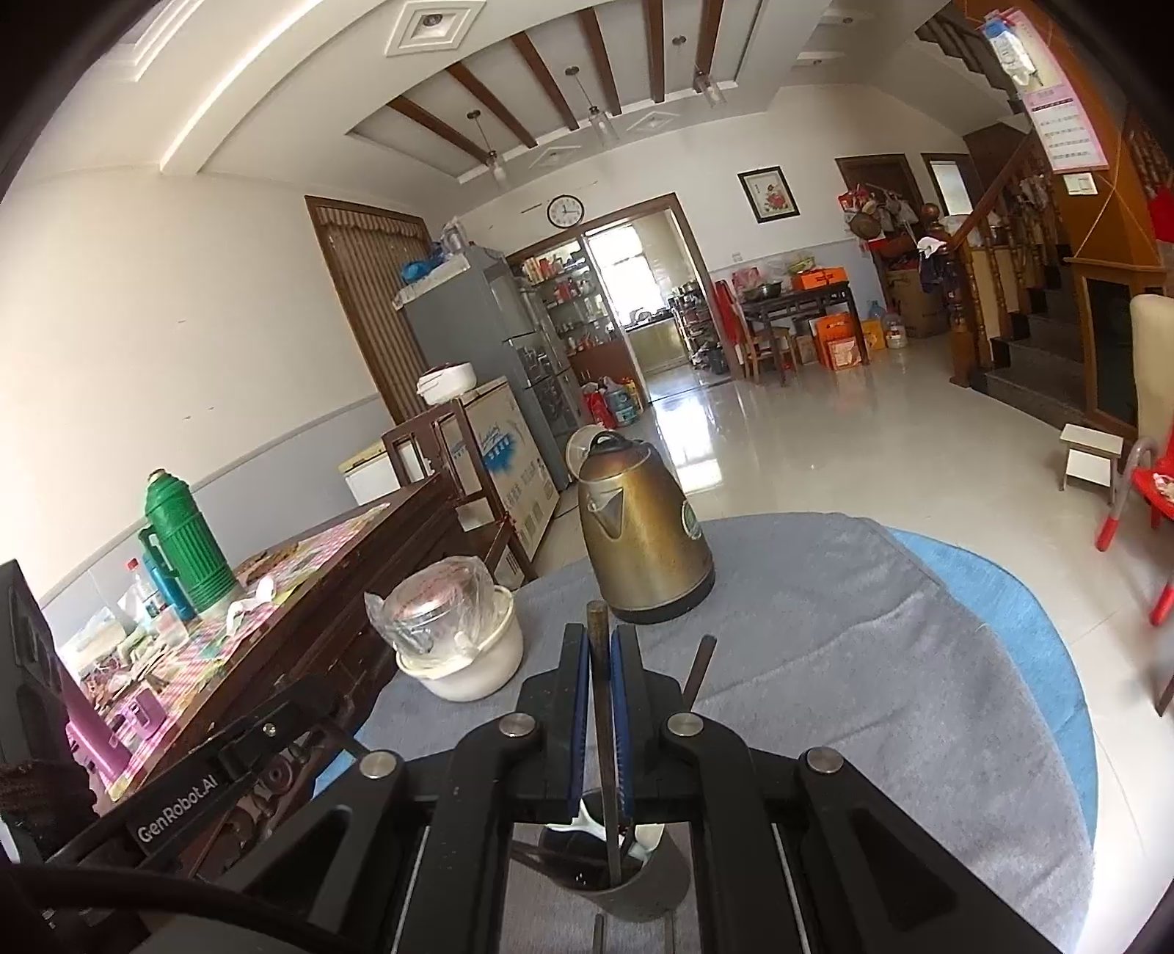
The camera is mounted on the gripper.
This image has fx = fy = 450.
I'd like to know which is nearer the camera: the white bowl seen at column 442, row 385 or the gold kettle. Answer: The gold kettle
